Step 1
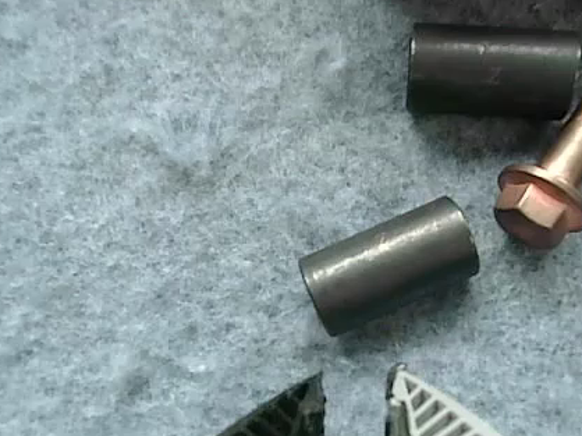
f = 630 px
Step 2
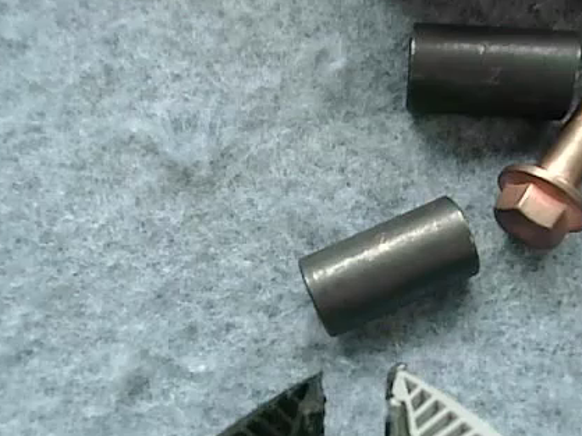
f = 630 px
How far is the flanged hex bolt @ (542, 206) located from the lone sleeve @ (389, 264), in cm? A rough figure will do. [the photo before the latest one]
Straight line: 3 centimetres.

